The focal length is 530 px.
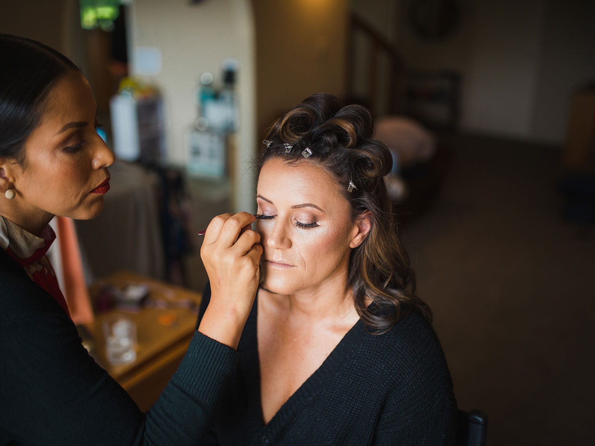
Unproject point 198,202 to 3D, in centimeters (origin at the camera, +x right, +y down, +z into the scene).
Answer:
(-97, -20, 520)

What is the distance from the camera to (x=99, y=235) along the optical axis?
9.05 ft

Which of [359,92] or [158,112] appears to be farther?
[359,92]

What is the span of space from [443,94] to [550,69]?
1.88 metres

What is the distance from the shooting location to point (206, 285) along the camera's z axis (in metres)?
1.38

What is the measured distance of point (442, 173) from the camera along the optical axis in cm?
604

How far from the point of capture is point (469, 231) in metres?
4.72

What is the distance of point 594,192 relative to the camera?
4.73 metres

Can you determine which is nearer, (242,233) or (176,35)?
(242,233)

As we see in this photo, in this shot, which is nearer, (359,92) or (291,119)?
(291,119)

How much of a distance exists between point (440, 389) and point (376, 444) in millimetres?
176

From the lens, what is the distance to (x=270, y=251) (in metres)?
1.02

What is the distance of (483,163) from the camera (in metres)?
7.16

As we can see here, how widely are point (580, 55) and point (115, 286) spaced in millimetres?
8070

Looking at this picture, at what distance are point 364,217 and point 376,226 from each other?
0.04m

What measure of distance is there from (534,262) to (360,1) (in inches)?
253

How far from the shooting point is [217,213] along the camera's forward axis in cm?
497

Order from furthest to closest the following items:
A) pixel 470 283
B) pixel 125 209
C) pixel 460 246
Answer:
1. pixel 460 246
2. pixel 470 283
3. pixel 125 209

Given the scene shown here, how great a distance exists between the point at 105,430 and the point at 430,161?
5409 millimetres

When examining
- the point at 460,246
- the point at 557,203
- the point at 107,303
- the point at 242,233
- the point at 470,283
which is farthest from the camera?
the point at 557,203

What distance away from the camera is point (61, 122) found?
29.8 inches

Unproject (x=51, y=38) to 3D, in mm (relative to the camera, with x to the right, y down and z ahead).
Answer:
(-1140, -858, 2466)

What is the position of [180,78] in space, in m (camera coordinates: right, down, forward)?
(-1.33, -1.66, 6.04)
